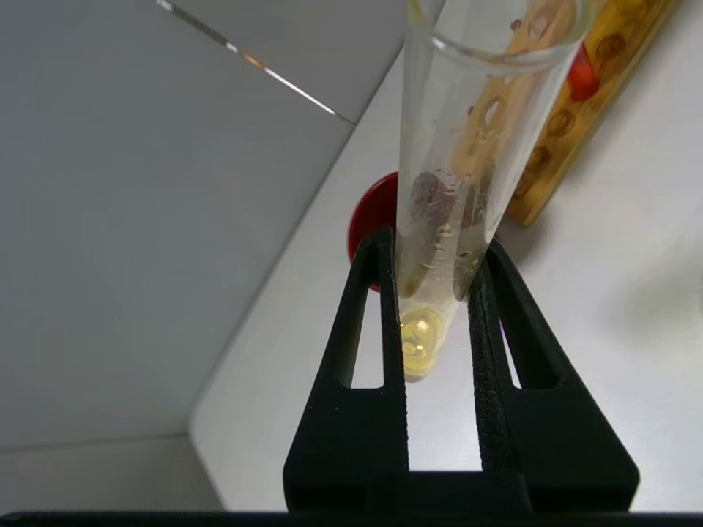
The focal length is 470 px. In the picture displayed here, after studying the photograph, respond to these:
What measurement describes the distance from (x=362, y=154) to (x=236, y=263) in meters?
0.171

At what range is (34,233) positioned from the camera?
1.241ft

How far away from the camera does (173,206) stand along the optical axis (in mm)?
428

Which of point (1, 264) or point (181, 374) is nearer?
point (1, 264)

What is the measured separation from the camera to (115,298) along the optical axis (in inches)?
17.49

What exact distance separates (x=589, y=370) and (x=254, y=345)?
342 millimetres

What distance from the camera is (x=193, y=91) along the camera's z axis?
0.387 meters

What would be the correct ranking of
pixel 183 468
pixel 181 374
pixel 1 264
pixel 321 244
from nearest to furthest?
pixel 1 264
pixel 321 244
pixel 181 374
pixel 183 468

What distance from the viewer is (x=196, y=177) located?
42.6 cm

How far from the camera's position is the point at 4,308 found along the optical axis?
395 mm

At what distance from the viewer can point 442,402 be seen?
0.358 metres

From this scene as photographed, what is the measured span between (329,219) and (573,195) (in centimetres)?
23.7

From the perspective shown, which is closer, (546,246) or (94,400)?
(546,246)

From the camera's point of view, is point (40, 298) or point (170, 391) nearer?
point (40, 298)

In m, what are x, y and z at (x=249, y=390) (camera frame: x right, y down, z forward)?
(-0.107, 0.134, 0.509)

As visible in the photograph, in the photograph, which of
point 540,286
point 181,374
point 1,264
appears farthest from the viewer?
point 181,374

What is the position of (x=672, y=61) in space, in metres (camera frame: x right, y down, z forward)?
(0.216, -0.136, 0.297)

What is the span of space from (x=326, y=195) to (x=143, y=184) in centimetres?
17.1

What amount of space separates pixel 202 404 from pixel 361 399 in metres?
0.527

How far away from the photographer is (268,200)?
1.572 ft

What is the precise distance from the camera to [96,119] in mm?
360

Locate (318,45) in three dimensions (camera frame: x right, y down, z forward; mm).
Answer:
(-29, -195, 421)

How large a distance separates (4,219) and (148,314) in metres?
0.149
